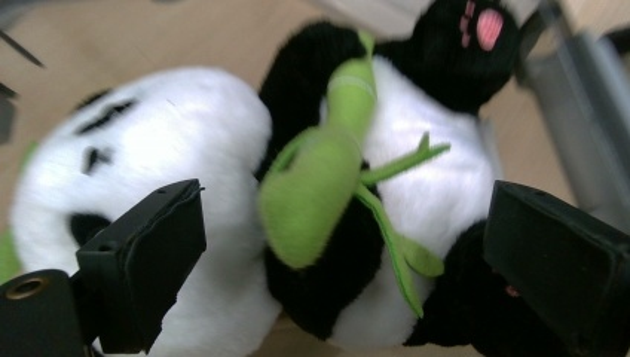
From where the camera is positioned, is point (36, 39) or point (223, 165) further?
point (36, 39)

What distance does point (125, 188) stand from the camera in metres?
0.114

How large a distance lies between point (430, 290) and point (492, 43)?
0.335ft

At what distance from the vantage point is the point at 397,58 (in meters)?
0.149

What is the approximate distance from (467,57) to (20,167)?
12.23 inches

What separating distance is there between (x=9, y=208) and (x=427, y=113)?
0.949ft

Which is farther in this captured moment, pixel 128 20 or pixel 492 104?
pixel 128 20

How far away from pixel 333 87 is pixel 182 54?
0.198 metres

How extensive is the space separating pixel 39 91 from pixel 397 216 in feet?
1.012

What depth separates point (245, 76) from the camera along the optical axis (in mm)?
267

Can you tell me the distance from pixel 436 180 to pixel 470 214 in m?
0.019

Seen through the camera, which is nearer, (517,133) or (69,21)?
(517,133)

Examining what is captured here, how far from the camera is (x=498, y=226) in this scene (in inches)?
3.25

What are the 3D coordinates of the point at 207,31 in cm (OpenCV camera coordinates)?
(-9.5, -12.9, 28.3)

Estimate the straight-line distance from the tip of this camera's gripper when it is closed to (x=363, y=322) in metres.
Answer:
0.053

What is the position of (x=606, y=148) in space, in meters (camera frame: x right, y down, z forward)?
(0.104, -0.011, 0.114)

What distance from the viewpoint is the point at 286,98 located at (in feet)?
0.477

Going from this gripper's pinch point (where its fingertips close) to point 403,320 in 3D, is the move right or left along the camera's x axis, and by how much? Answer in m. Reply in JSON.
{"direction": "right", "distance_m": 0.025}

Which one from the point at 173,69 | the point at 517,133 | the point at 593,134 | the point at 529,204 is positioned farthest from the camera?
the point at 173,69

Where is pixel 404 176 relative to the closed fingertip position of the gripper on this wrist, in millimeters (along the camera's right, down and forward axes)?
(26, -8, 13)

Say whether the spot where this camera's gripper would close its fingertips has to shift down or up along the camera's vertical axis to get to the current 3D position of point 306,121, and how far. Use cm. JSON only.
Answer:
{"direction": "up", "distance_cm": 3.3}

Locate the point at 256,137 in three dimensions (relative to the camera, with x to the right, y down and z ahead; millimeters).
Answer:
(-25, -17, 135)

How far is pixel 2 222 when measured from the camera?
228 mm

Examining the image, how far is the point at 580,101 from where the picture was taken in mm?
122

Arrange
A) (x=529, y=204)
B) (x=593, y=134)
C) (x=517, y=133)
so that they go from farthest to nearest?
1. (x=517, y=133)
2. (x=593, y=134)
3. (x=529, y=204)

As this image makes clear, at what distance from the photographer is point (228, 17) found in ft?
0.943

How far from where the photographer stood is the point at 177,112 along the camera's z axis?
125 mm
